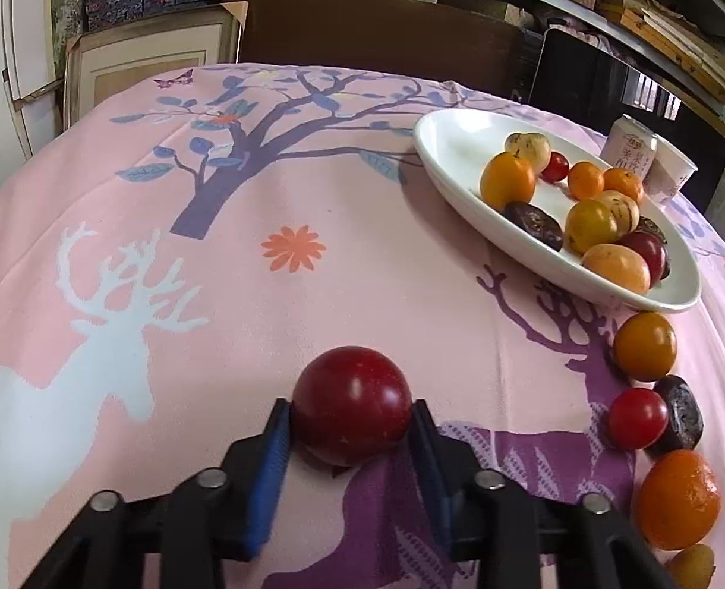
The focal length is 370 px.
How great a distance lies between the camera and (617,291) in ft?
0.49

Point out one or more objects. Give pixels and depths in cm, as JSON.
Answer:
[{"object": "white oval plate", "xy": [450, 137], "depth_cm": 27.8}, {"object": "dark red plum", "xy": [351, 406], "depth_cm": 9.7}]

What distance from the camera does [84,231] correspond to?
165mm

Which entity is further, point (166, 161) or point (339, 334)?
point (166, 161)

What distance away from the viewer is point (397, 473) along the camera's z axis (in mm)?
115

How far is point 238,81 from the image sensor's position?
37.0 centimetres

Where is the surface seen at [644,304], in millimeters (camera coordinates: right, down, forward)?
(147, 2, 148)

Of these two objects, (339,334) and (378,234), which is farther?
(378,234)

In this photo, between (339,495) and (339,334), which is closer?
(339,495)

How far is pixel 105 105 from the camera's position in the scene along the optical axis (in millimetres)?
319

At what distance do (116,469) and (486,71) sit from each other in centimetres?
119.9

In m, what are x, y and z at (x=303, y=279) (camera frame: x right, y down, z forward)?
(-0.028, -0.007, 0.170)

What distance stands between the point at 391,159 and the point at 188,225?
0.16 meters

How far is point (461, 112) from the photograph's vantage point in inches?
11.63

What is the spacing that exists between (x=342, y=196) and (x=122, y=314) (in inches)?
5.63

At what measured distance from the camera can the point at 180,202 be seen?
201 millimetres

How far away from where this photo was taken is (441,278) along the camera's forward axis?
18.4 cm

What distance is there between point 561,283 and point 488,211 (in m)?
0.05
